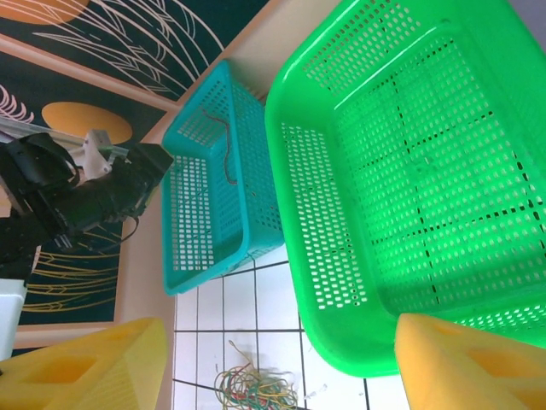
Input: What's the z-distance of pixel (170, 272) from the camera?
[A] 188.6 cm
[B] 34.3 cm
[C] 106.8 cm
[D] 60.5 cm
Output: D
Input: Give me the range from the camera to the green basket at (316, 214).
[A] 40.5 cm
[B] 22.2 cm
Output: A
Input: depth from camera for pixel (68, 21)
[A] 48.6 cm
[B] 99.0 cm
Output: A
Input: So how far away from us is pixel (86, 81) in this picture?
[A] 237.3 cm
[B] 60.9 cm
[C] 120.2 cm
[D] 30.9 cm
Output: B
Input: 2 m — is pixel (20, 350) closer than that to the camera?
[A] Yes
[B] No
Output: A
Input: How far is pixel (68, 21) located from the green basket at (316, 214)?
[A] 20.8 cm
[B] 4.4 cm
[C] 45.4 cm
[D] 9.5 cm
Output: C
